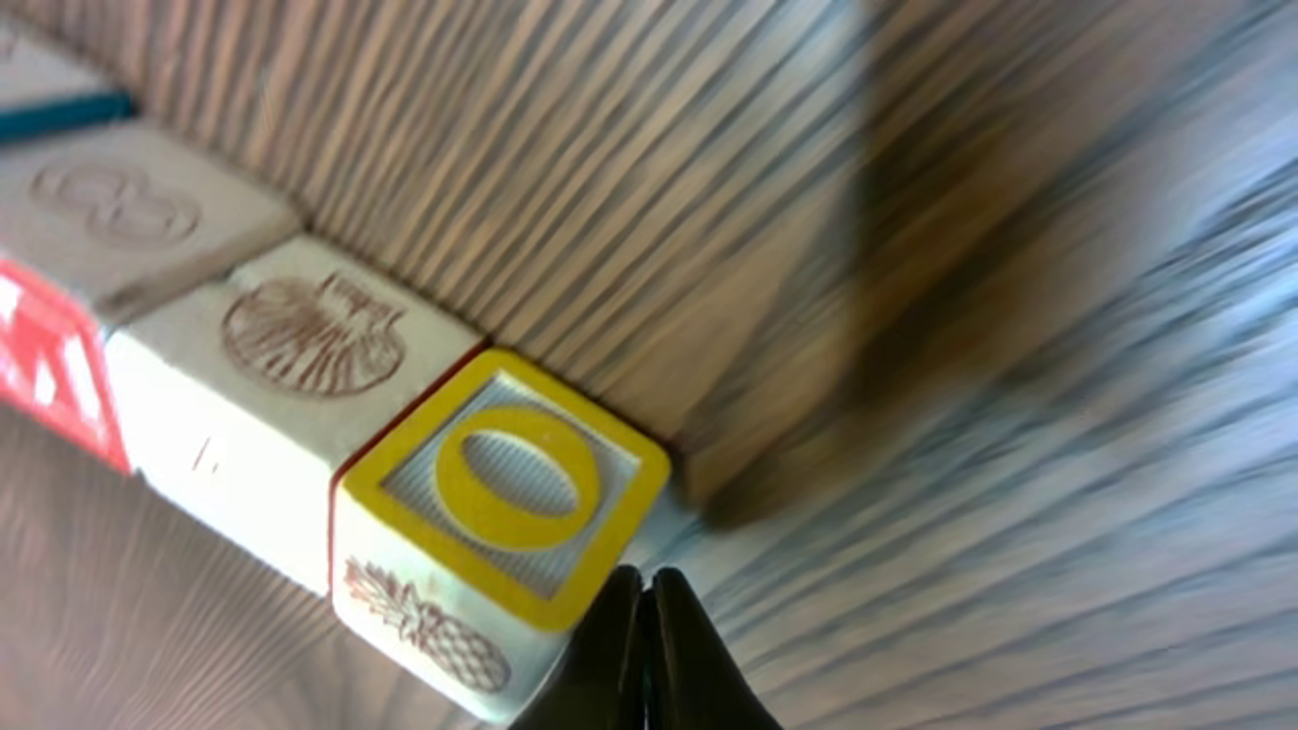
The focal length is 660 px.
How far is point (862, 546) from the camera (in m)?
0.088
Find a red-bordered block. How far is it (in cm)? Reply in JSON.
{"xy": [51, 353], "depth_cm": 7.9}
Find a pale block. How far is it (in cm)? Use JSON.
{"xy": [268, 372], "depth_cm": 7.9}
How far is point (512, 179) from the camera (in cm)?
7.9
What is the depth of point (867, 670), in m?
0.101
